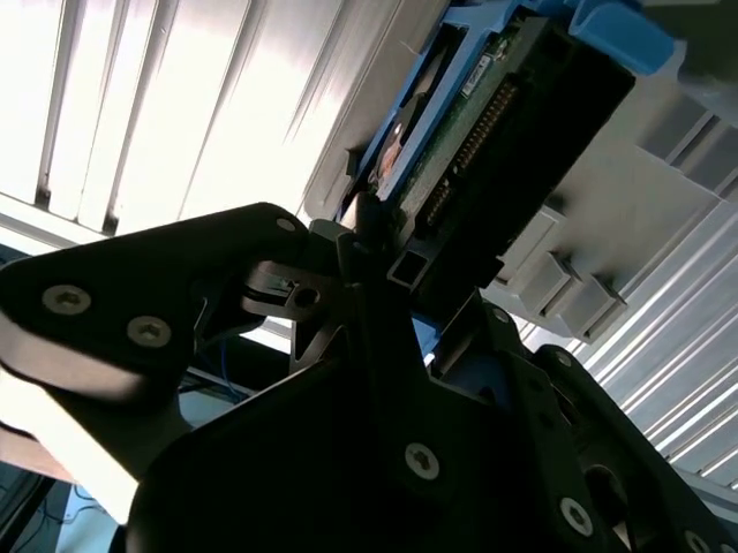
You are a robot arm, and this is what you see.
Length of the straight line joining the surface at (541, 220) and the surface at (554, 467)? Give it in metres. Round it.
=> around 0.21 metres
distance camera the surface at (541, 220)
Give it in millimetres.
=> around 263 millimetres
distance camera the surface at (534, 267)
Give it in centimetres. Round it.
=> around 29 centimetres
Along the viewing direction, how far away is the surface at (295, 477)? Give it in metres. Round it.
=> around 0.06 metres
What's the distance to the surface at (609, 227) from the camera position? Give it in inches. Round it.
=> around 11 inches
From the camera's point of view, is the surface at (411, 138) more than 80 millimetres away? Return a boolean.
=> true
